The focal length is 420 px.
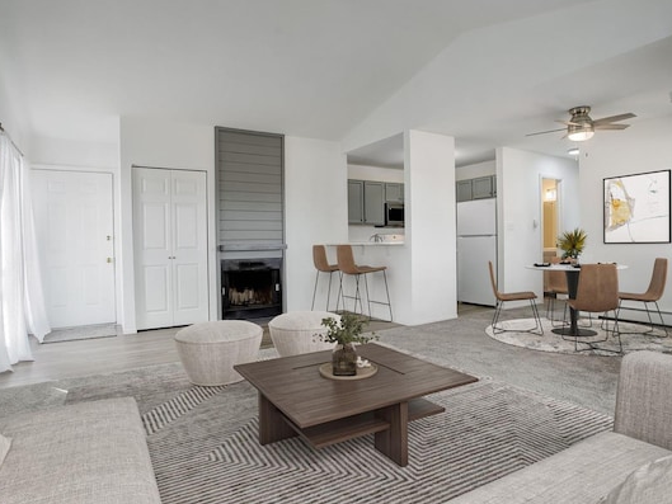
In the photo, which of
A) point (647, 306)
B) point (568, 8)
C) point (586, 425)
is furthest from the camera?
point (647, 306)

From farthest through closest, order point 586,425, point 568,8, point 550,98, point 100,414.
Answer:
1. point 550,98
2. point 568,8
3. point 586,425
4. point 100,414

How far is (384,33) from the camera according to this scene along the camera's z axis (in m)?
4.27

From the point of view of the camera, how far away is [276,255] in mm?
6205

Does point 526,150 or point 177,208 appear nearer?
point 177,208

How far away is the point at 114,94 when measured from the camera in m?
4.73

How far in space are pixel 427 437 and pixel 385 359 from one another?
0.48 metres

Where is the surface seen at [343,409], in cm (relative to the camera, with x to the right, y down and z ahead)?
(3, 67, 179)

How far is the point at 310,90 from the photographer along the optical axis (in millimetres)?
5178

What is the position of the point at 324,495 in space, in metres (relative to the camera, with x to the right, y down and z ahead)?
(-0.05, 1.03, 1.79)

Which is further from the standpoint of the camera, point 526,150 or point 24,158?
point 526,150

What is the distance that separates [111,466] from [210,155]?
16.5 ft

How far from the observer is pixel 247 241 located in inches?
236

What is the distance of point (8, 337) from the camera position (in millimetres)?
4104

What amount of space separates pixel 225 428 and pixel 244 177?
4.15 metres

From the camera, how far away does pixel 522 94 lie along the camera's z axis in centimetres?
409

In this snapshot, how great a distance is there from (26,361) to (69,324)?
2.11 m

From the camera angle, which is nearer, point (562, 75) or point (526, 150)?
point (562, 75)

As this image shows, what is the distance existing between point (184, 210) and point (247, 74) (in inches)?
79.5

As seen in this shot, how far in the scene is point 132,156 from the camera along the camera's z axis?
5348mm

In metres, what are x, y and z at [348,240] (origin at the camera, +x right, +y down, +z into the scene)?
(0.23, -0.21, 7.38)

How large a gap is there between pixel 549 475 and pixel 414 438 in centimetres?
115

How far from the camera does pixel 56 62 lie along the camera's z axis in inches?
161
